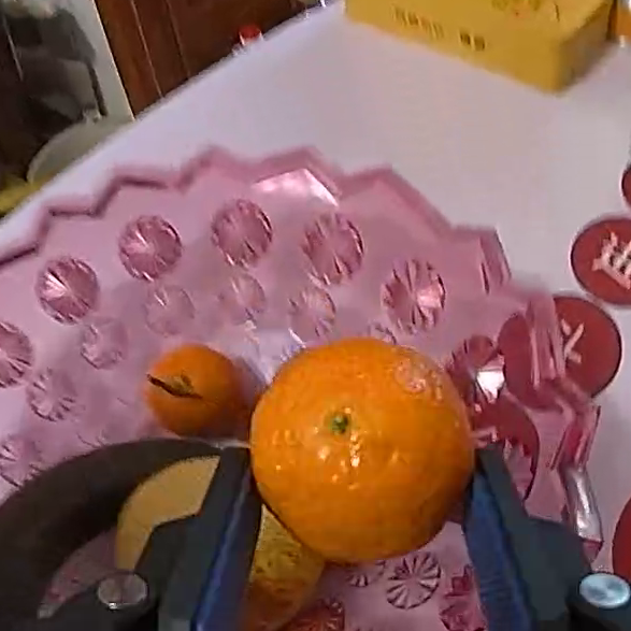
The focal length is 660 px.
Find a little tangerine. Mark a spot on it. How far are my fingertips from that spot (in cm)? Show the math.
Where the fingertips would meet: at (365, 475), depth ~ 12.9 cm
Little tangerine: at (360, 434), depth ~ 10.1 cm
Ahead = object depth - fingertip depth = 10.1 - 12.9 = -2.8 cm
Right of the fingertips ~ -0.1 cm
Down from the fingertips ~ -1.5 cm
Distance = sqrt(ahead**2 + right**2 + down**2) = sqrt((-2.8)**2 + (-0.1)**2 + (-1.5)**2) = 3.2 cm
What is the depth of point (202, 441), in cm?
25.7
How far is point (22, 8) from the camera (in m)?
1.117
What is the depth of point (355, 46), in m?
0.453
